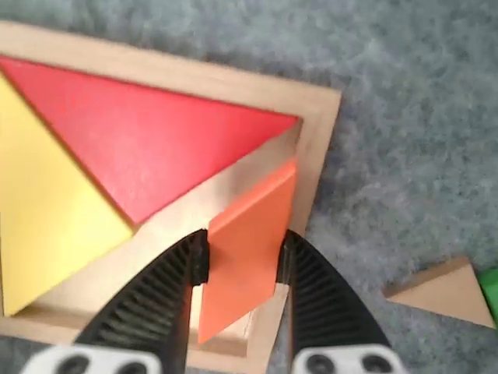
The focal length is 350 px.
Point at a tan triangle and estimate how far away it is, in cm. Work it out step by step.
Position in the image: (447, 292)
Edges: (437, 313), (451, 259)
Span in the image = sqrt((451 - 437)**2 + (313 - 259)**2) = 56 px
Actual span ~ 2.3 cm
Depth = focal length * actual span / span in the image = 350 * 2.3 / 56 = 14.4 cm
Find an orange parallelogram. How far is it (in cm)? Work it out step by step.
Position in the image: (245, 245)
Edges: (208, 242), (278, 256)
Span in the image = sqrt((278 - 208)**2 + (256 - 242)**2) = 71 px
Actual span ~ 2.3 cm
Depth = focal length * actual span / span in the image = 350 * 2.3 / 71 = 11.3 cm
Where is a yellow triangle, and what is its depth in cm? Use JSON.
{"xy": [39, 211], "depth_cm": 12.9}
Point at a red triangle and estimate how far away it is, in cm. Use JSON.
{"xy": [149, 140], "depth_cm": 11.9}
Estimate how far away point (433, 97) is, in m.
0.122
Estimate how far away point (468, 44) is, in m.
0.115
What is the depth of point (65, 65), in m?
0.114
